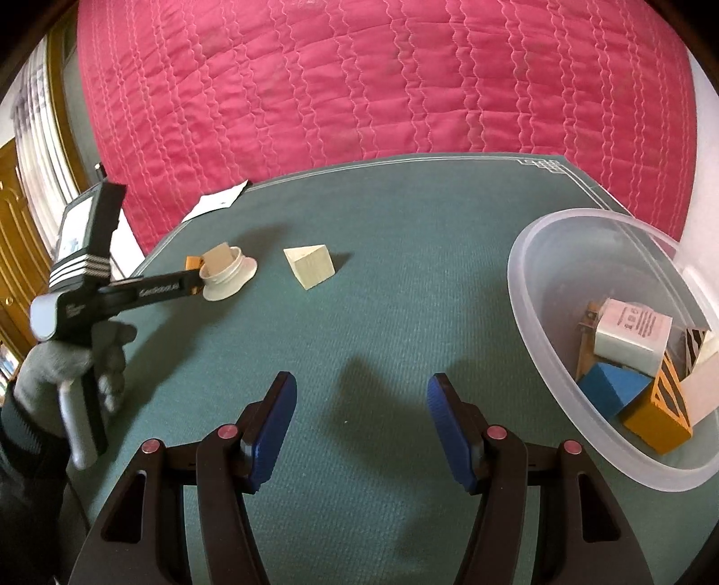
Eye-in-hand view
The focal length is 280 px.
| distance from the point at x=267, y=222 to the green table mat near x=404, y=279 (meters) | 0.231 |
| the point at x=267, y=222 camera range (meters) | 0.348 |
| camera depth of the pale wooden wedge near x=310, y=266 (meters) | 0.210 |
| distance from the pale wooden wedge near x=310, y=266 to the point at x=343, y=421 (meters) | 0.120 |
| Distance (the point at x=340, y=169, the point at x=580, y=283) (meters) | 0.420 |
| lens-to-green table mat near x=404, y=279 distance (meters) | 0.206 |
